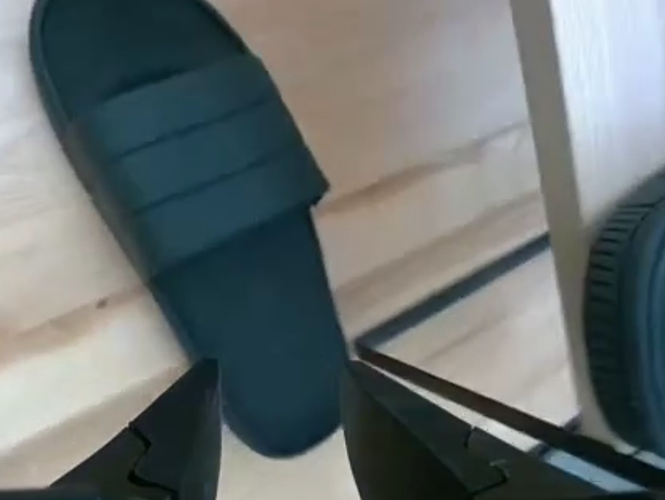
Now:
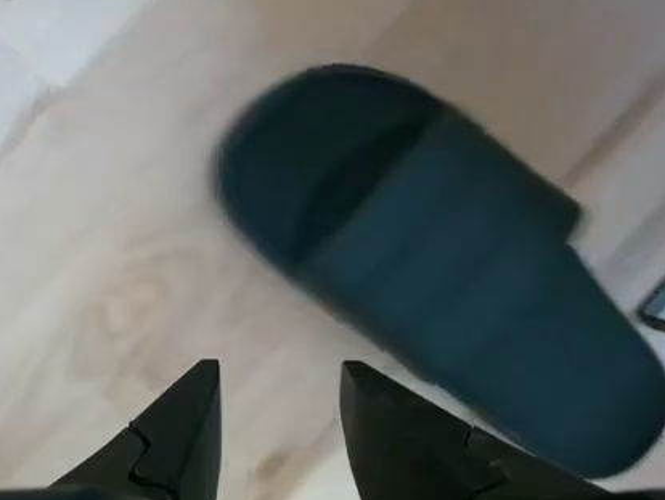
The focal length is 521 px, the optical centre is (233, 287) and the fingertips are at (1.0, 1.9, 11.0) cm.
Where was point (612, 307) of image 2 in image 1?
[327, 289]
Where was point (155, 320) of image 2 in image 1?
out of view
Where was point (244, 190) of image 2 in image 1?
[52, 48]
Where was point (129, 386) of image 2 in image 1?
out of view
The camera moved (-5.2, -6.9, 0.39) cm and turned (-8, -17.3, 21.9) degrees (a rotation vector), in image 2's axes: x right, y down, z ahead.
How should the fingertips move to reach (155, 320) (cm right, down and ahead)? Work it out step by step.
Match in image 1: out of view, so can't triangulate
Estimated depth ~ 22.8 cm
Right of the camera = (x - centre x) * depth / focal length = (155 - 233) * 22.8 / 521 = -3.4 cm
Down from the camera = (y - centre y) * depth / focal length = (320 - 287) * 22.8 / 521 = 1.4 cm
Offset = (right, down, depth) - fingertips = (-3.4, 1.4, 22.8) - (1.0, 1.9, 11.0) = (-4.4, -0.5, 11.8) cm
Between the fingers? no
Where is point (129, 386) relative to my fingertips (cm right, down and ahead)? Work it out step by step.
Match in image 1: out of view, so can't triangulate
Estimated depth ~ 23.1 cm
Right of the camera = (x - centre x) * depth / focal length = (129 - 233) * 23.1 / 521 = -4.6 cm
Down from the camera = (y - centre y) * depth / focal length = (386 - 287) * 23.1 / 521 = 4.4 cm
Offset = (right, down, depth) - fingertips = (-4.6, 4.4, 23.1) - (1.0, 1.9, 11.0) = (-5.6, 2.5, 12.1) cm
Between the fingers? no
